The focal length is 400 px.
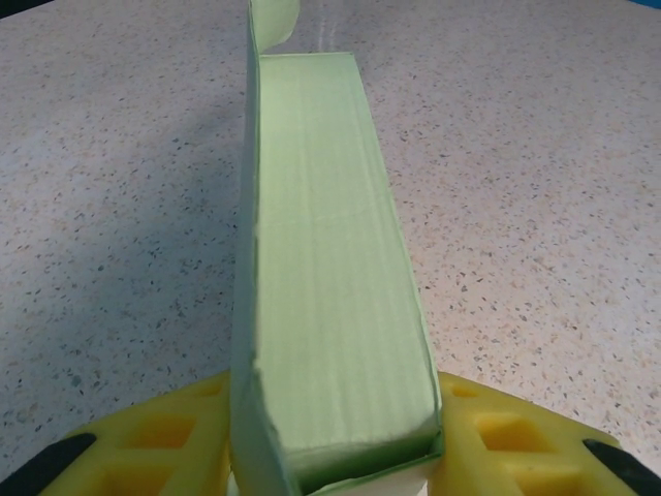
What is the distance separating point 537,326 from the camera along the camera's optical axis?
0.709 ft

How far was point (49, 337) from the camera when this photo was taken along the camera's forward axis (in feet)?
0.65

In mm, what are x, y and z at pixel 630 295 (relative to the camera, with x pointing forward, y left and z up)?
(231, -174, -28)

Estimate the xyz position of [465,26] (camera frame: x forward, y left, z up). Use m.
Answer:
(0.413, -0.140, 0.229)

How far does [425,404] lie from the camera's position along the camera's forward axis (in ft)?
0.23

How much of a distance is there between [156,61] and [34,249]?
0.20 meters

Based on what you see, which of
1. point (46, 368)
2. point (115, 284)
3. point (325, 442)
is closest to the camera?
point (325, 442)

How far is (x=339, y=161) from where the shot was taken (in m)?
0.12

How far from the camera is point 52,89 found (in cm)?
31.4

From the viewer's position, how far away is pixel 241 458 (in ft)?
0.20

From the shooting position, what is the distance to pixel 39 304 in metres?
0.21

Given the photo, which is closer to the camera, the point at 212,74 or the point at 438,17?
the point at 212,74

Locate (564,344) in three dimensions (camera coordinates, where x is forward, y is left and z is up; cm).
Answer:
(21.0, -12.4, -5.1)

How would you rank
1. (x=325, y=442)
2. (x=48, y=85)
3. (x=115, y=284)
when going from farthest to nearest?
(x=48, y=85) > (x=115, y=284) > (x=325, y=442)

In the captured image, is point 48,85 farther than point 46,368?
Yes

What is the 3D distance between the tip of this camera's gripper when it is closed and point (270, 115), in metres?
0.09

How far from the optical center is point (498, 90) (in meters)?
0.35

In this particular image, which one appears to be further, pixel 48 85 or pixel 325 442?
pixel 48 85

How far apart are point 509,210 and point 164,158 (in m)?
0.24

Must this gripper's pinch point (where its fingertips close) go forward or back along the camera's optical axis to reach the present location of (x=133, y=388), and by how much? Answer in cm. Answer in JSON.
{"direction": "forward", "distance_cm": 9.3}

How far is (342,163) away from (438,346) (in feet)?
0.42

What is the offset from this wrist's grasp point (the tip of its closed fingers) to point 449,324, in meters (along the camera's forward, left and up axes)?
(0.121, -0.062, -0.007)

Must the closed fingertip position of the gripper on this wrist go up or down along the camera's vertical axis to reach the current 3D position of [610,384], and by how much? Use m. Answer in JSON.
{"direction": "down", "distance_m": 0.035}

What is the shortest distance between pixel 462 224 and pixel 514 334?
0.08m

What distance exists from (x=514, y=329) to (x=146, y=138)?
0.888ft

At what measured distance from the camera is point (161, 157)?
27.6 centimetres

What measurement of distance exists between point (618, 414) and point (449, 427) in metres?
0.18
